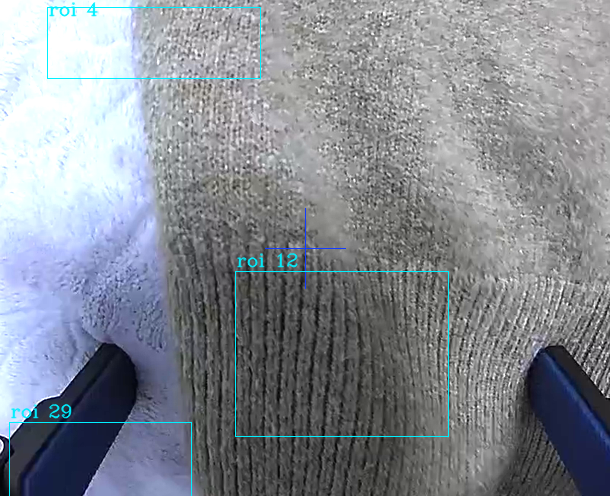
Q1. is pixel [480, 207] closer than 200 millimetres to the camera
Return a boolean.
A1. true

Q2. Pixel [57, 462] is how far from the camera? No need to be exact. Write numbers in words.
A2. seventy-four millimetres

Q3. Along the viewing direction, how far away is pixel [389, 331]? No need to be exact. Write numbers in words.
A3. one hundred four millimetres

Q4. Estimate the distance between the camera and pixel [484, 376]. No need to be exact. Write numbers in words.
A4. one hundred five millimetres

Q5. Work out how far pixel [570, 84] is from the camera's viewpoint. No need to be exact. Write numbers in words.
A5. one hundred three millimetres

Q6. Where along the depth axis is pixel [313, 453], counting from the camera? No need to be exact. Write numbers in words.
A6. one hundred four millimetres

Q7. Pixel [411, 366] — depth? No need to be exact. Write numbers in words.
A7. one hundred four millimetres

